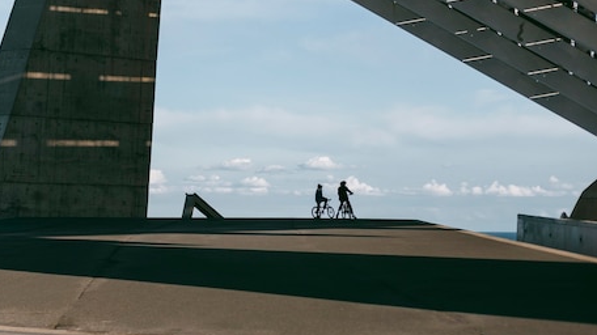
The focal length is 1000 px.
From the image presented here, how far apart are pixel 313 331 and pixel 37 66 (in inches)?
1088

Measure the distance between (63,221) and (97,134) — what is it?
614cm

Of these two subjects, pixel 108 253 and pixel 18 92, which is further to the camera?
pixel 18 92

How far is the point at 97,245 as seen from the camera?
16348 millimetres

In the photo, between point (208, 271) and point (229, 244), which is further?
point (229, 244)

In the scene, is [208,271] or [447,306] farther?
[208,271]

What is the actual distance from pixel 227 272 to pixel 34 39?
23.6 m

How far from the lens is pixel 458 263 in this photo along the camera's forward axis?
13.9 meters

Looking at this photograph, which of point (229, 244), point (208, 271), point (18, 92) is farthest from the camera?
point (18, 92)

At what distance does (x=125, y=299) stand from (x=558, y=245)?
47.4 ft

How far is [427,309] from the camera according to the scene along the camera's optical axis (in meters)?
8.81

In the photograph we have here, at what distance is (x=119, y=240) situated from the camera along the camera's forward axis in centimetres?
1795

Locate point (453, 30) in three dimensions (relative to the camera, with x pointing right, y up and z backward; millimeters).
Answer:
(6659, 5880, -43035)

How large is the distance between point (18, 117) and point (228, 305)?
84.7 feet

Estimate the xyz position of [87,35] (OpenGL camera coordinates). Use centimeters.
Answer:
(-729, 453, -3403)

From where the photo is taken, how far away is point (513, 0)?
3387 centimetres

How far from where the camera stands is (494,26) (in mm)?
38923

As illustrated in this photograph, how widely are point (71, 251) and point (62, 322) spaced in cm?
691

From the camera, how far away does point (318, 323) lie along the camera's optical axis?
7920 mm

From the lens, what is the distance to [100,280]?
35.0 feet

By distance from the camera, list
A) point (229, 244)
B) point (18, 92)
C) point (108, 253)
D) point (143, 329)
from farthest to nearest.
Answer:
1. point (18, 92)
2. point (229, 244)
3. point (108, 253)
4. point (143, 329)

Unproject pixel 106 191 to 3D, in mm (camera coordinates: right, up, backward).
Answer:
(-6589, -835, -34064)

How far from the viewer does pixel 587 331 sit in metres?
7.77
